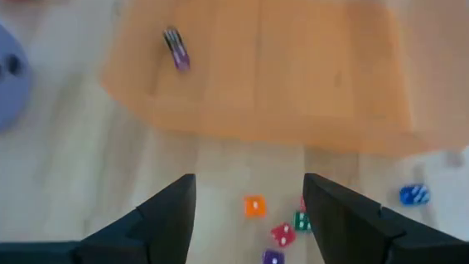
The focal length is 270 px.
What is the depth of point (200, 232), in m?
0.201
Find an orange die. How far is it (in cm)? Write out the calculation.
Location: (255, 201)
Edges: (255, 196), (255, 217)
Size in the image = 217 - 196 = 21 px
True size: about 1.5 cm
Depth = focal length * true size / size in the image = 270 * 1.5 / 21 = 19.3 cm
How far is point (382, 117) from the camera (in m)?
0.236
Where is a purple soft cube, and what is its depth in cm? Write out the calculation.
Location: (273, 260)
Edges: (263, 261), (284, 261)
Size in the image = 284 - 263 = 21 px
True size: about 1.5 cm
Depth = focal length * true size / size in the image = 270 * 1.5 / 21 = 19.3 cm
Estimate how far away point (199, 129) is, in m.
0.221
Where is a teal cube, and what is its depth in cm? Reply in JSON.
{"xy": [302, 228], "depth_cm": 19.8}
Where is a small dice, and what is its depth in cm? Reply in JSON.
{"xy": [413, 193], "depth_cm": 20.2}
